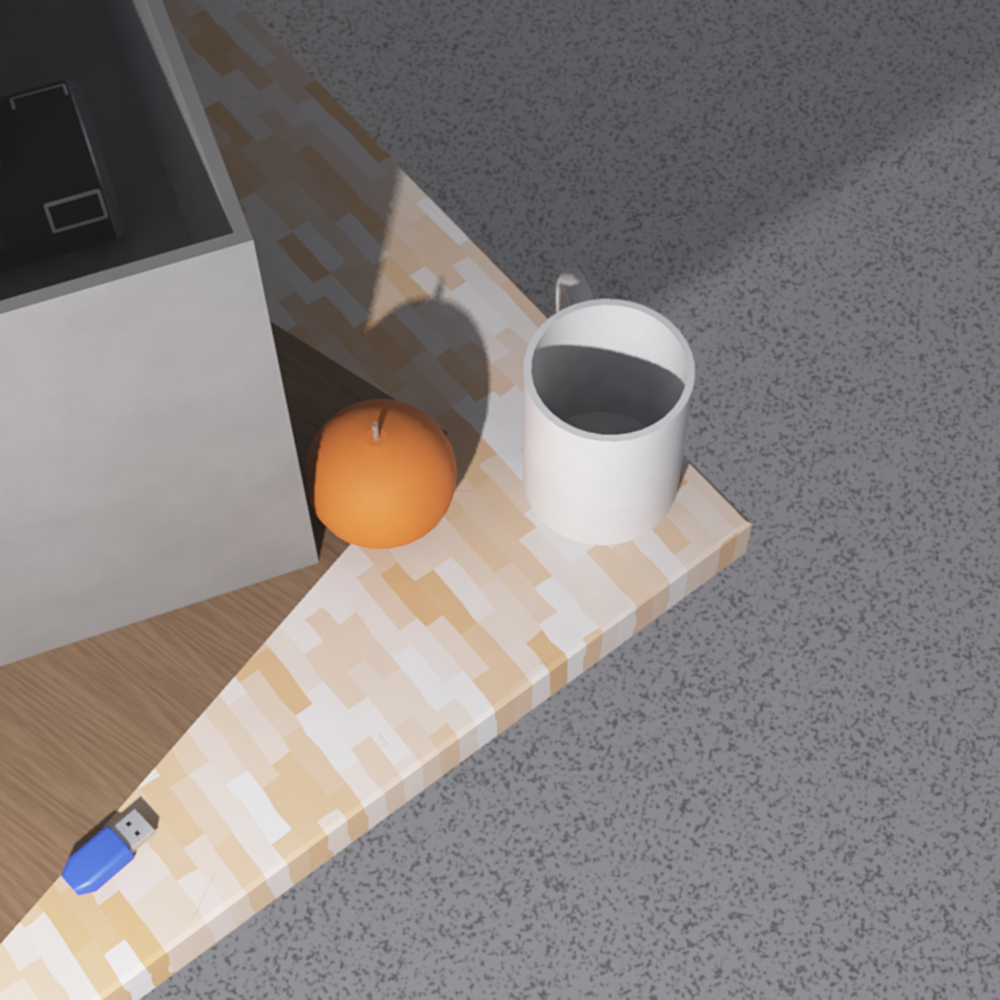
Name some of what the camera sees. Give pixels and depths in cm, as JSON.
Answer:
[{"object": "mug", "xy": [604, 393], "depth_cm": 78.9}]

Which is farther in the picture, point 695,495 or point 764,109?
point 764,109

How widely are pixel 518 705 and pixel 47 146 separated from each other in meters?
0.31

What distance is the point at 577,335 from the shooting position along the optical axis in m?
0.75

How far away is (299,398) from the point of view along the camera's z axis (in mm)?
811

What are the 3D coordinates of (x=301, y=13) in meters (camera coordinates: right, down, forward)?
(-0.230, -0.563, 2.112)

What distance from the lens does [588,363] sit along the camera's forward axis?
76.8 cm

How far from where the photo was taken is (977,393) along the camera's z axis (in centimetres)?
184.7

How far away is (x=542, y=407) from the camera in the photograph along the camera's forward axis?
70.8 cm

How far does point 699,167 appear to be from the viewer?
1994 mm

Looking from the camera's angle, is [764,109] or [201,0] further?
[764,109]

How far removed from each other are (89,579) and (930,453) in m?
1.25

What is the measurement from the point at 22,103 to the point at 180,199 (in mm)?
80

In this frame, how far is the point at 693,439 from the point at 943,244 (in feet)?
1.21

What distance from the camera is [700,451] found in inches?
71.47

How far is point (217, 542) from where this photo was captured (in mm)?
727

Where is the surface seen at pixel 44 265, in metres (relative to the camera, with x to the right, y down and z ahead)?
(-0.211, -0.108, 0.844)
